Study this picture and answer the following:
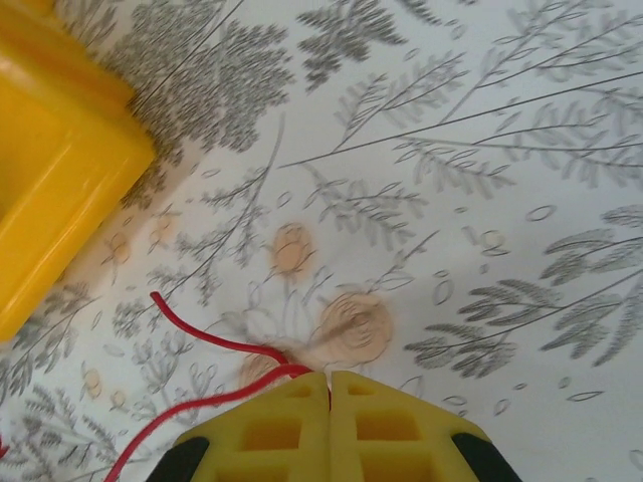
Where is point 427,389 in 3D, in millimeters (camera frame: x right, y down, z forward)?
(35, 51, 133)

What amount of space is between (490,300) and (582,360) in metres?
0.03

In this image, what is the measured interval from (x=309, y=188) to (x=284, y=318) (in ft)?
0.17

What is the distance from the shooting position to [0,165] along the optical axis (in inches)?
8.67

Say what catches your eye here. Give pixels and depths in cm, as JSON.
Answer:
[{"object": "yellow bin", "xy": [50, 171], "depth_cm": 14.4}]

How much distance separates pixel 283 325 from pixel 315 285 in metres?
0.02

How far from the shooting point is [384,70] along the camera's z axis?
0.472 ft

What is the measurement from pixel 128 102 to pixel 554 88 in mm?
181

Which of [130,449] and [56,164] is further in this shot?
[130,449]

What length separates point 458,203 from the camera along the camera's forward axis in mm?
132

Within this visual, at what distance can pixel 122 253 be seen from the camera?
19.0 centimetres

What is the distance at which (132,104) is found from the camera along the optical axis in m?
0.19

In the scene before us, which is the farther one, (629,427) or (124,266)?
(124,266)

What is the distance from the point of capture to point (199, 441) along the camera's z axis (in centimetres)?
6.2

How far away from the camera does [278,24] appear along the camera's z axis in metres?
0.16

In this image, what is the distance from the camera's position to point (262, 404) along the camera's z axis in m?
0.07

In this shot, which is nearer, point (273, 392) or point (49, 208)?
point (273, 392)

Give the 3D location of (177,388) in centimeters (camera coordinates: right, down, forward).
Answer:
(-6.6, 6.6, 17.4)
